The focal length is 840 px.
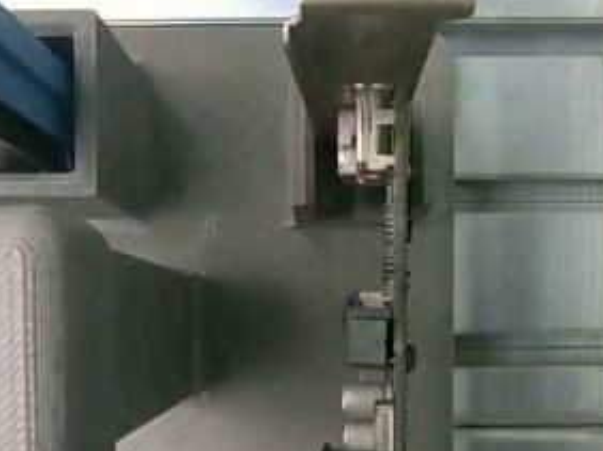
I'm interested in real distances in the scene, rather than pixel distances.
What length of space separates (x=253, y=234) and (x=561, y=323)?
0.082 m

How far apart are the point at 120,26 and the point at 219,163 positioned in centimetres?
4.4

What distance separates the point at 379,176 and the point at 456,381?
0.291 feet

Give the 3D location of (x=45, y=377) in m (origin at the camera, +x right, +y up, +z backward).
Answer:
(-0.022, -0.013, -0.072)

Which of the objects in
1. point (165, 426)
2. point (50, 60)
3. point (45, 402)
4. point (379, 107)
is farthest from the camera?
point (165, 426)

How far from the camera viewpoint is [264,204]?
21.4 centimetres

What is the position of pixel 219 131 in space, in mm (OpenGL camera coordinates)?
(-20, 23, -217)

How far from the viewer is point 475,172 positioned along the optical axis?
8.61 inches

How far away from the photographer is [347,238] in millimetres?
213

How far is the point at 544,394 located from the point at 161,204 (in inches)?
4.29

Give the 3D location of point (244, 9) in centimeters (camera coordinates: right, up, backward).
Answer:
(-1.4, 5.4, -22.5)

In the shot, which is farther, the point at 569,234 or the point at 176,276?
the point at 569,234

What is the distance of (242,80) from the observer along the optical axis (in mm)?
218

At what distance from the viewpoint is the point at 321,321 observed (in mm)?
211

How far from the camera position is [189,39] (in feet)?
0.723

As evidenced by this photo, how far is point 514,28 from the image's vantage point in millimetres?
222

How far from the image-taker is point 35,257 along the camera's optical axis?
73 millimetres

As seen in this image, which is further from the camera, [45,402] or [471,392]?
[471,392]

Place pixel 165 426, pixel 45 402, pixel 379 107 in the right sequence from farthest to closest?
pixel 165 426, pixel 379 107, pixel 45 402

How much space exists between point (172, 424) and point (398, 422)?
0.089m

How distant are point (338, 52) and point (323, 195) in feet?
0.229

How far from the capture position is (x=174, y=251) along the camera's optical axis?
0.213 m

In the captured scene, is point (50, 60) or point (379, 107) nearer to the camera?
point (379, 107)
